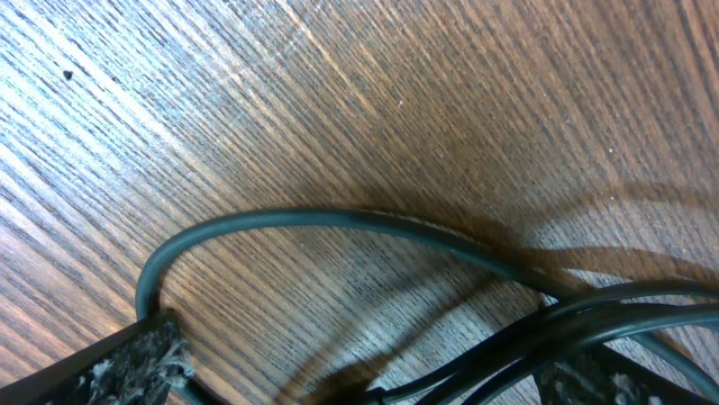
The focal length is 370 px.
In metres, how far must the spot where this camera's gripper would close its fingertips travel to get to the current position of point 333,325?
0.007

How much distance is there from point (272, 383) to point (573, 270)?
0.088 metres

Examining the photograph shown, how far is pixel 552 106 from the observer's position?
75 millimetres

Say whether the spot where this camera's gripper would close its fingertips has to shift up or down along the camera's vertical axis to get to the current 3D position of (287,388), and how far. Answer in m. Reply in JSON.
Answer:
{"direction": "down", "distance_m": 0.021}

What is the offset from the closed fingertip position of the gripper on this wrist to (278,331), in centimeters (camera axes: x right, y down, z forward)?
(-2.1, 0.1, 0.3)

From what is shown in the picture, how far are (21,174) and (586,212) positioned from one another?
0.423 ft

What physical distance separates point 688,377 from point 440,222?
9.0 centimetres

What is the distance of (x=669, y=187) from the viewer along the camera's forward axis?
0.082 metres

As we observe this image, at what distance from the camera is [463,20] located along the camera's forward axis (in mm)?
69

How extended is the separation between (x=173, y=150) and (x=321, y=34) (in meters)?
0.040

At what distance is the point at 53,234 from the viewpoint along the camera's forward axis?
0.086 meters

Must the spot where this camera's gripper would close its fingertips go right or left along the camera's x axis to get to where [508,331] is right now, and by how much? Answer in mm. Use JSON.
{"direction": "right", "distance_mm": 40}

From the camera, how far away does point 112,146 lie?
0.078 m

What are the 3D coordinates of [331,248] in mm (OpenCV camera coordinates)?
(-7, 11, 88)

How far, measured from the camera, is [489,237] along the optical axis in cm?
8.7

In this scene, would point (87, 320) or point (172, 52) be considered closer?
point (172, 52)

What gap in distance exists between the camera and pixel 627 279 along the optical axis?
0.092 meters

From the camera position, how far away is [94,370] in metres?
0.065

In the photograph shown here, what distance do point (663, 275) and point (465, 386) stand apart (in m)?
0.058

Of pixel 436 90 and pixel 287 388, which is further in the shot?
pixel 287 388

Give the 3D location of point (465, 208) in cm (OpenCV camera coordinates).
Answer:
(2.4, 0.1, 8.4)

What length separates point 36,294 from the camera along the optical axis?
93mm

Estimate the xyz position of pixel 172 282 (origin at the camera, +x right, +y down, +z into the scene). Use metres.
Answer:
(-0.048, 0.020, 0.092)
